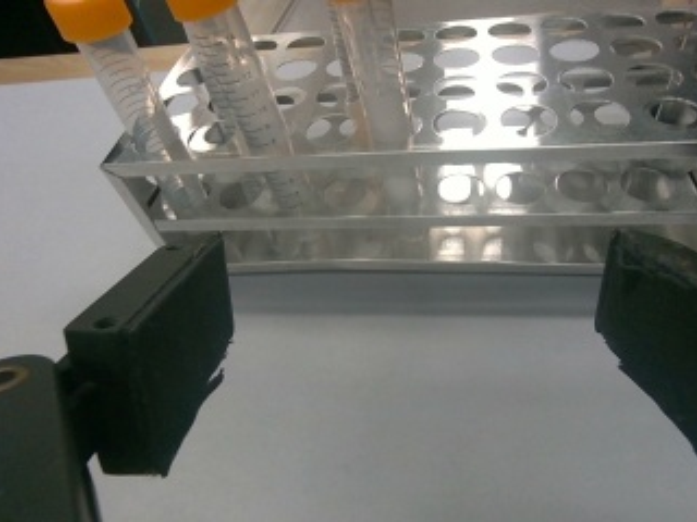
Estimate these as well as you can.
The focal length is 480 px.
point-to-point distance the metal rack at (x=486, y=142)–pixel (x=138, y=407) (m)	0.131
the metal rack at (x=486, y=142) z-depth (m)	0.157
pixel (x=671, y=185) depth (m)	0.157
